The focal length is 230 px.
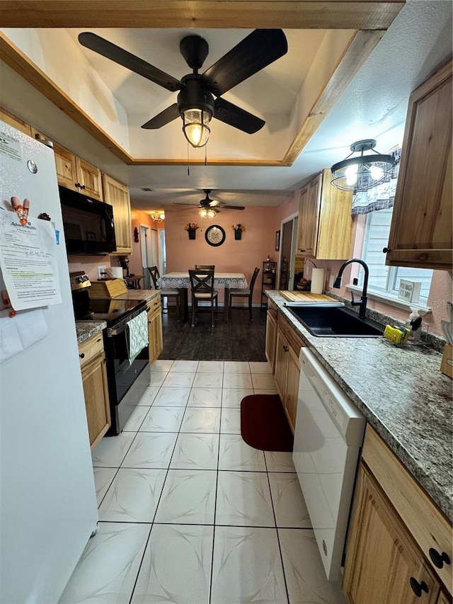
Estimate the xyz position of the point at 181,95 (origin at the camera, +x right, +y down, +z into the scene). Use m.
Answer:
(-0.26, -1.19, 1.35)

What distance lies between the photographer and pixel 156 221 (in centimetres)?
754

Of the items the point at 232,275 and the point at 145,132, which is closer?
the point at 145,132

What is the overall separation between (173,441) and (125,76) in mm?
2705

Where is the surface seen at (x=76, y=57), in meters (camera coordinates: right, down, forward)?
(-0.93, -1.53, 1.46)

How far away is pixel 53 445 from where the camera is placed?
87cm

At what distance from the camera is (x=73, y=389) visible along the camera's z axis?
100 centimetres

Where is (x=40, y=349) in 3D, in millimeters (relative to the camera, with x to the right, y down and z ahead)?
(-651, 166, 818)

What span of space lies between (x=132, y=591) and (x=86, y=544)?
312 mm

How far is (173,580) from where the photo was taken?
3.34 feet

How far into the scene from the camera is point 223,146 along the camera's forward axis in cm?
216

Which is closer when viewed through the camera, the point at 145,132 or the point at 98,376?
the point at 98,376

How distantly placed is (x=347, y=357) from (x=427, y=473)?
604mm

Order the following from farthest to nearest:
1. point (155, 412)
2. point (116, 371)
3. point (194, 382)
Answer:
point (194, 382) → point (155, 412) → point (116, 371)

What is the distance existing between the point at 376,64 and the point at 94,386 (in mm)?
2220

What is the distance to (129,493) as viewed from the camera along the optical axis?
1.38 m

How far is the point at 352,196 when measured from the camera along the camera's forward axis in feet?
7.23

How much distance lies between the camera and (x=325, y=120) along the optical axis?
4.64 ft

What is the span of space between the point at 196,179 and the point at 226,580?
323cm

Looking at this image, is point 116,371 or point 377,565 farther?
point 116,371

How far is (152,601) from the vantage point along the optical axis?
3.15ft

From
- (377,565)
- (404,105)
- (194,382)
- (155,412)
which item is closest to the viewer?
(377,565)

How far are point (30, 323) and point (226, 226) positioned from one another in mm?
5273
